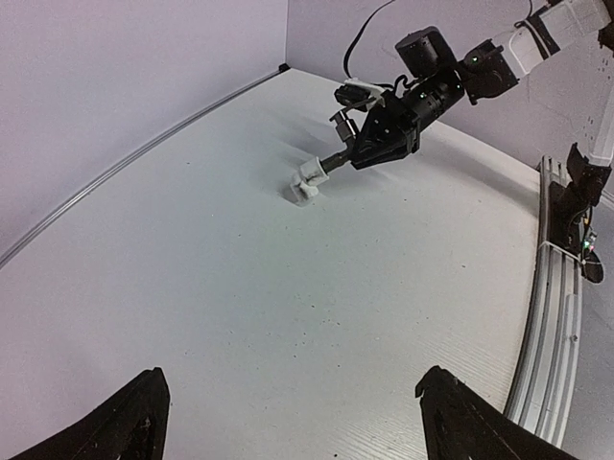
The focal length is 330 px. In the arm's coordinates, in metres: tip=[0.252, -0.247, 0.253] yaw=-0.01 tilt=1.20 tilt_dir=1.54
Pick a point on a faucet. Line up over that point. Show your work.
Faucet: pixel (313, 171)
Going straight down, the gripper lands at: (285, 446)
Gap right in the image ≈ 0.030 m
Gap up in the image ≈ 0.348 m
Image right, in the arm's axes = (cos(yaw), sin(yaw)) = (cos(-0.01), sin(-0.01)) = (1.000, -0.010)
Image up, in the arm's axes = (-sin(yaw), cos(yaw)) = (0.010, 1.000)
Move = gap right · image right + gap up · image up = 0.030 · (1.000, -0.010) + 0.348 · (0.010, 1.000) = (0.033, 0.348) m
New position = tip + move = (0.252, -0.247) + (0.033, 0.348) = (0.285, 0.101) m
Length of the move = √(0.033² + 0.348²) = 0.350 m
Lined up already (within 0.02 m)? 0.350 ≥ 0.02, so no
